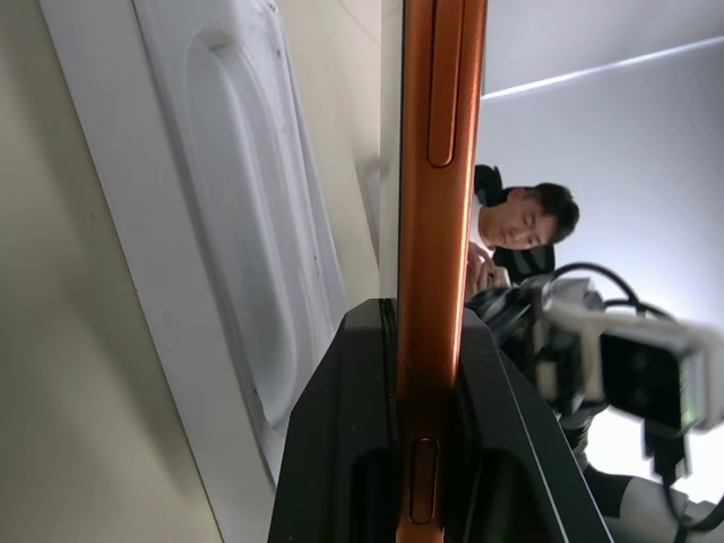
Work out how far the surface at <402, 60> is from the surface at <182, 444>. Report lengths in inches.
4.7

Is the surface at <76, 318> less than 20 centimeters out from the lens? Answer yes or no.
yes

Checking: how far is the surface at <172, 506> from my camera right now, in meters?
0.121

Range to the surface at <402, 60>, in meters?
0.064

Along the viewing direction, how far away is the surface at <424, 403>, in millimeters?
64

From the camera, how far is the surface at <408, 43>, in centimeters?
6.0

